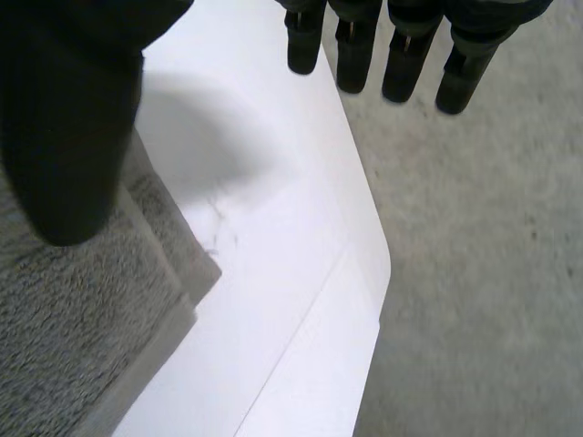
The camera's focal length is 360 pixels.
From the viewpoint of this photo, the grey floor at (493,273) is 56 centimetres away.
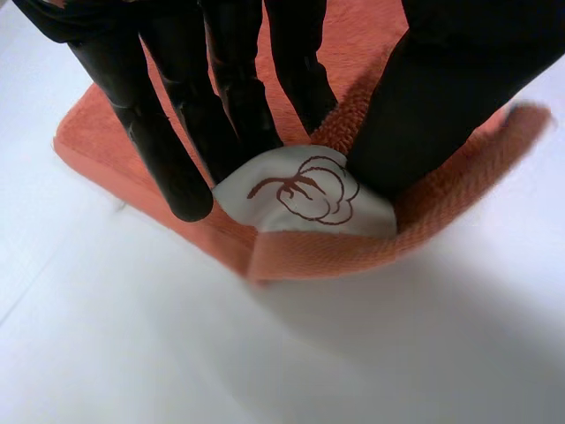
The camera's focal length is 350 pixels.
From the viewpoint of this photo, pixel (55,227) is 26 centimetres away.
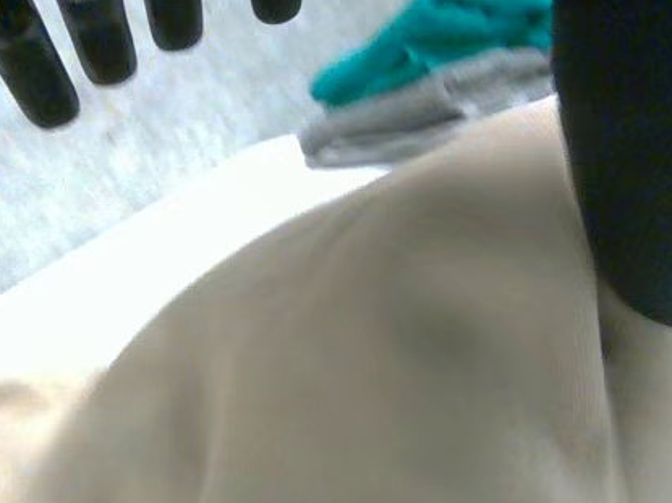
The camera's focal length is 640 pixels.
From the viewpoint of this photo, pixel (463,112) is 54 centimetres away.
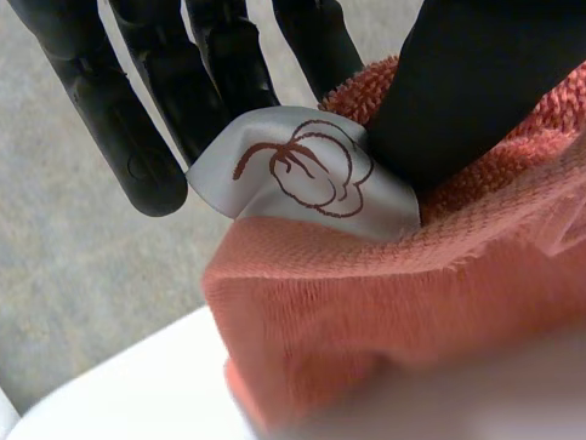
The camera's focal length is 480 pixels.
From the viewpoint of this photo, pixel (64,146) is 55 centimetres away.
